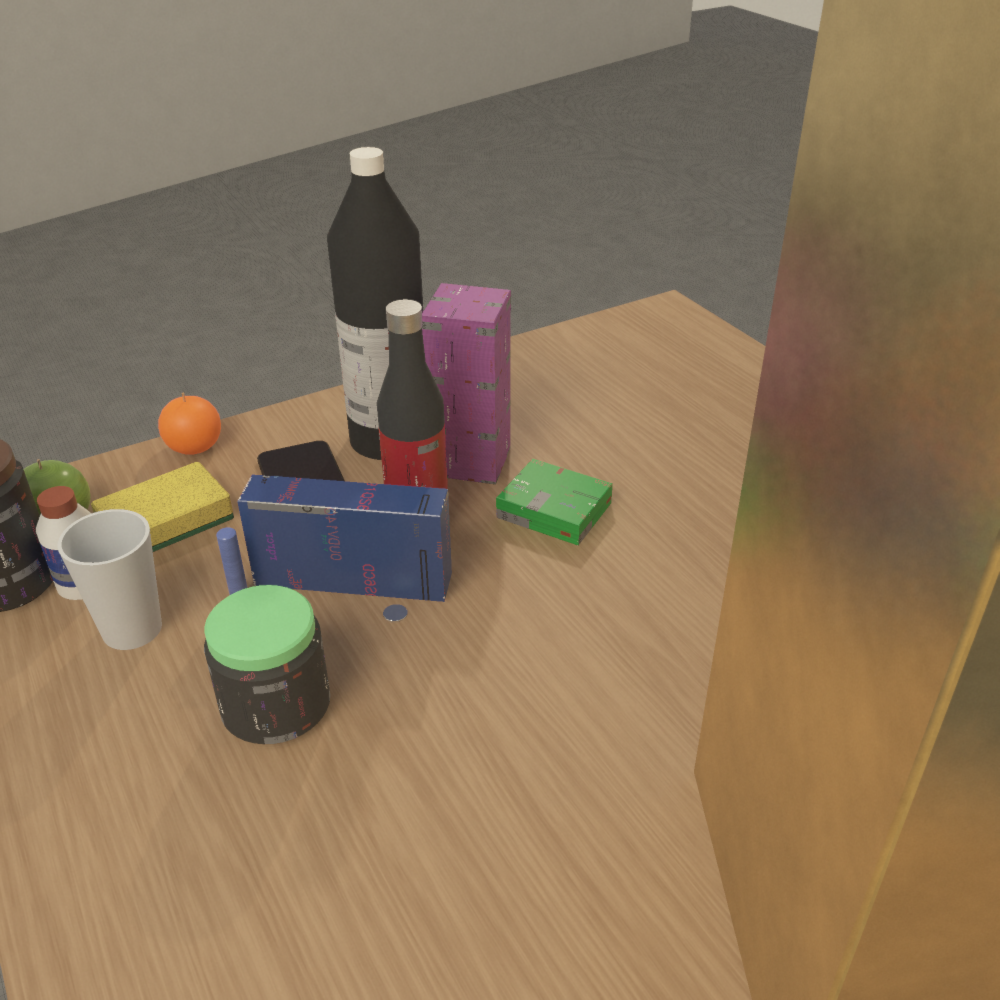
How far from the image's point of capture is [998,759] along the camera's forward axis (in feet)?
1.29

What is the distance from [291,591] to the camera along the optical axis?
0.80m

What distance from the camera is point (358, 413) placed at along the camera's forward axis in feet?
3.53

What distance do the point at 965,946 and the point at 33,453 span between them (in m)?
2.57

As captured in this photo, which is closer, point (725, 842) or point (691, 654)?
point (725, 842)

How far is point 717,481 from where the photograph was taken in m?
1.07

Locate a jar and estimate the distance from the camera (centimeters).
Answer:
(267, 664), 74.8 centimeters

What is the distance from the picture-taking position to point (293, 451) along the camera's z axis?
43.33 inches

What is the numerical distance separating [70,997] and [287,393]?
7.518ft

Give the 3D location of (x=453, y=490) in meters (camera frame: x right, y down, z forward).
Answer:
(-0.047, -0.010, 1.058)

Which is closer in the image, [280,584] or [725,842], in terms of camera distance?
[725,842]

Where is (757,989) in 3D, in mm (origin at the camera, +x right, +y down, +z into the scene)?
(155, 295, 628)

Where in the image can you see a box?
[472,376]

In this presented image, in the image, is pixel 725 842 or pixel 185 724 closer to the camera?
pixel 725 842

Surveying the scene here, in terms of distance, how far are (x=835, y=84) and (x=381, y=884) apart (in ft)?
1.82

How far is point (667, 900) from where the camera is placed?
2.278 ft

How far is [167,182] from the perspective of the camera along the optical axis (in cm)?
405.5

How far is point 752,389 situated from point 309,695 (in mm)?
669

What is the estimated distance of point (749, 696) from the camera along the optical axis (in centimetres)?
61.9
